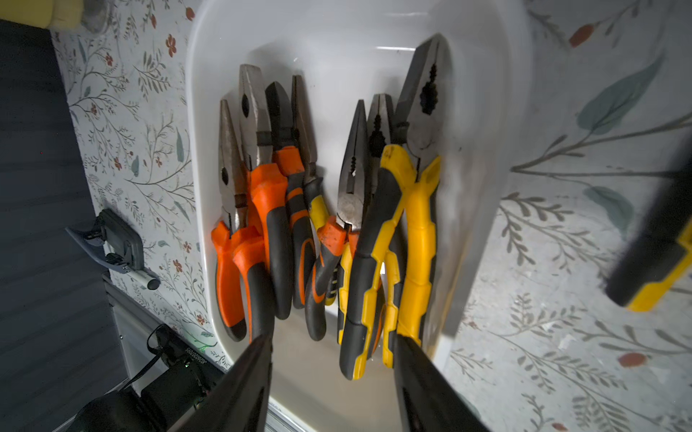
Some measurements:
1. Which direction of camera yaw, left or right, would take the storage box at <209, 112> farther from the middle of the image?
right
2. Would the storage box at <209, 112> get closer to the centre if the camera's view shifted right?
no
